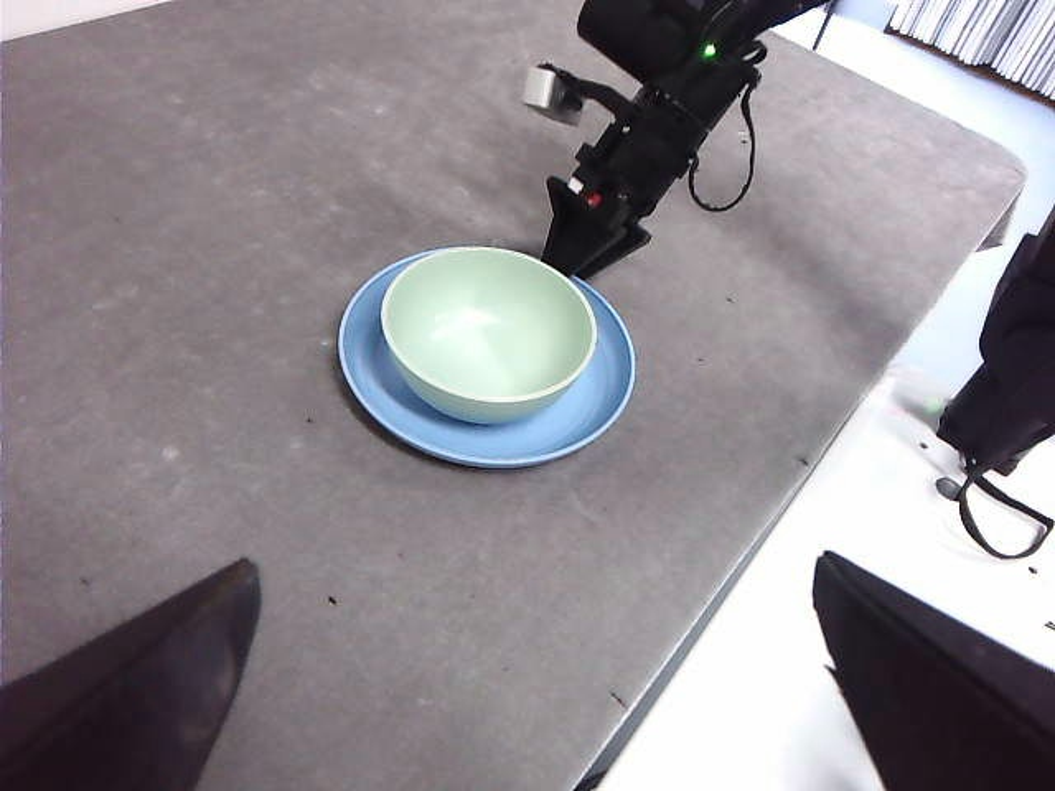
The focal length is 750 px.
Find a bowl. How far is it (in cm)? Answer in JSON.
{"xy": [488, 330], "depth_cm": 53.0}
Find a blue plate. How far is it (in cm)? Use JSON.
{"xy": [569, 424], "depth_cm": 49.1}
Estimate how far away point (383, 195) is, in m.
0.634
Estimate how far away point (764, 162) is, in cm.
77.0
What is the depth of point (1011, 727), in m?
0.077
